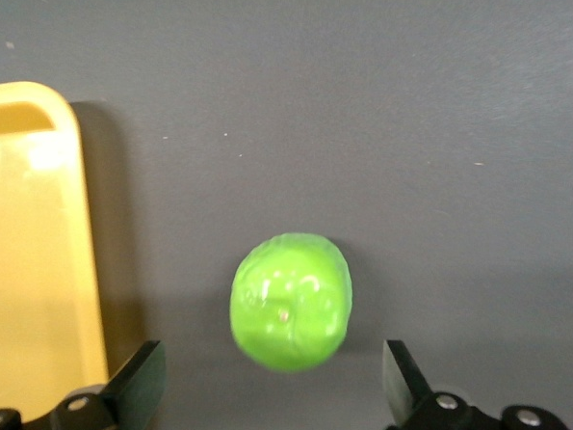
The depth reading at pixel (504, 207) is 0.23 metres.
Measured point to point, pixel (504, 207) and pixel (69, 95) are 0.30 metres apart.
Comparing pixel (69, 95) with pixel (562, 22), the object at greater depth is pixel (69, 95).
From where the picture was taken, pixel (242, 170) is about 0.25 metres away.
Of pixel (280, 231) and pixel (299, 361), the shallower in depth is pixel (299, 361).
